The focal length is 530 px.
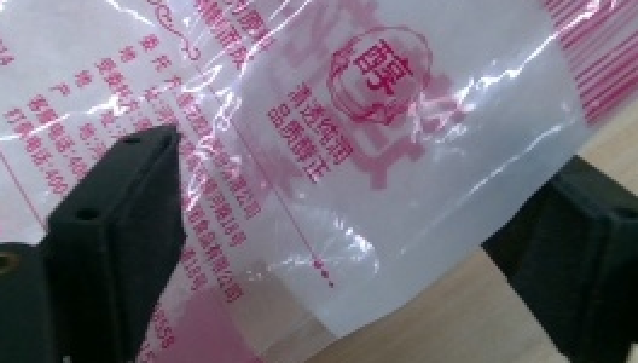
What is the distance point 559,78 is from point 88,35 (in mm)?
90

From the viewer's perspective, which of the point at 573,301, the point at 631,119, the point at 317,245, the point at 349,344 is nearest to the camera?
the point at 573,301

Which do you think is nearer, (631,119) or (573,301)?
(573,301)

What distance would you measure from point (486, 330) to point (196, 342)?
7.1cm

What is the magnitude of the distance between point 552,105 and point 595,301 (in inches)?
1.16

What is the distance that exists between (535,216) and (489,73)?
0.083 feet

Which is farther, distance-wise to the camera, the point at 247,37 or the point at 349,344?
the point at 349,344

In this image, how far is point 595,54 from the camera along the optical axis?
87mm

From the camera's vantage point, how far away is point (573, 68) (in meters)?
0.088

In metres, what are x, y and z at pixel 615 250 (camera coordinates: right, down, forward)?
(0.040, 0.009, 0.072)

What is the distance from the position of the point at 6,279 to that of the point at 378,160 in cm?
6.2

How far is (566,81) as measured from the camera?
0.087 metres

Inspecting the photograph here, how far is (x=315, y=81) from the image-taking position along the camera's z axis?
10.2 centimetres

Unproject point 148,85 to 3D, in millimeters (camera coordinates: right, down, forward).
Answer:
(-35, -19, 105)

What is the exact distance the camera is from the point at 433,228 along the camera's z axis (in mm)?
86

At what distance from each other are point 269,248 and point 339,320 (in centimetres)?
1.9

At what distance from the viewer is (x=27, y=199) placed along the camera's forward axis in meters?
0.099

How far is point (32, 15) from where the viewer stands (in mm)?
105

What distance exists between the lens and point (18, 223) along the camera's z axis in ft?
0.321

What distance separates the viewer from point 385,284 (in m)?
0.097

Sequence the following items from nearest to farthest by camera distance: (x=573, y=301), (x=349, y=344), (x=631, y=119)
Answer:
1. (x=573, y=301)
2. (x=349, y=344)
3. (x=631, y=119)

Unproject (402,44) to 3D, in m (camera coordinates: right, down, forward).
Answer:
(0.015, -0.025, 0.098)

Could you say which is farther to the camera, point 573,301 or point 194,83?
point 194,83
